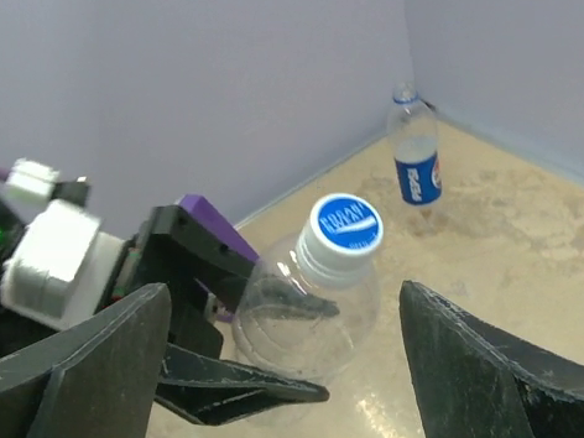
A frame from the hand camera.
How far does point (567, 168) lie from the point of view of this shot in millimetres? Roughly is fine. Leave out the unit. 729
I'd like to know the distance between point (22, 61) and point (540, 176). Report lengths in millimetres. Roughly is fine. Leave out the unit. 749
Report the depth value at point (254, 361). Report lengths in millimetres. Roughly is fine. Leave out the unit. 258
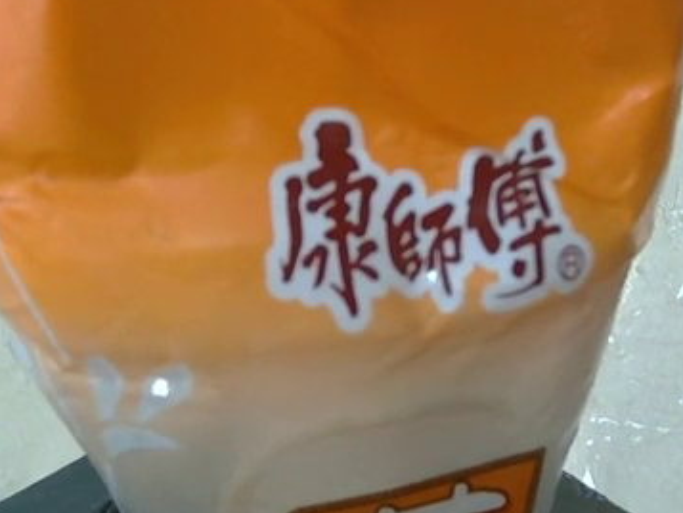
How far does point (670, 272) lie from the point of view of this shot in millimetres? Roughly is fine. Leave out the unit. 329
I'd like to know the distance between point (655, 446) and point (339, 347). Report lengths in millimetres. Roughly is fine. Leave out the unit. 293
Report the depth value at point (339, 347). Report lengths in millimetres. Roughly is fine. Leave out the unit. 52
